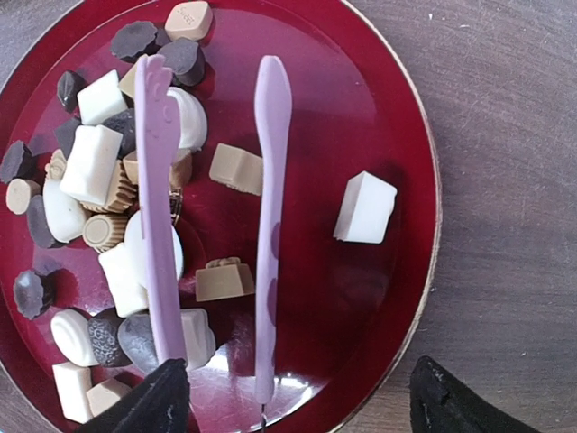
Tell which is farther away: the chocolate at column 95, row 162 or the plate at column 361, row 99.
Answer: plate
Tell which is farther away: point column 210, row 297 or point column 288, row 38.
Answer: point column 288, row 38
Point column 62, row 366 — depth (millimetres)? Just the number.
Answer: 127
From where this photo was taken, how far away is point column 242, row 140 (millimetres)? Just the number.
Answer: 146
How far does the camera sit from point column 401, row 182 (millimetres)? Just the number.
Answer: 135
